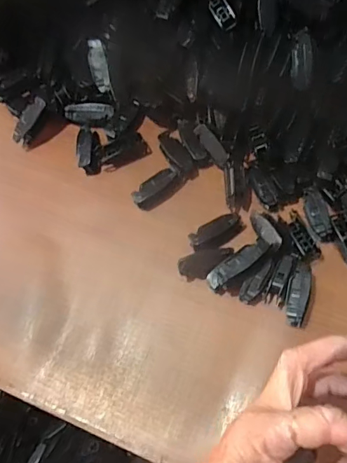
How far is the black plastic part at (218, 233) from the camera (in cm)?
38.8
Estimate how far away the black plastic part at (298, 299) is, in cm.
36.0
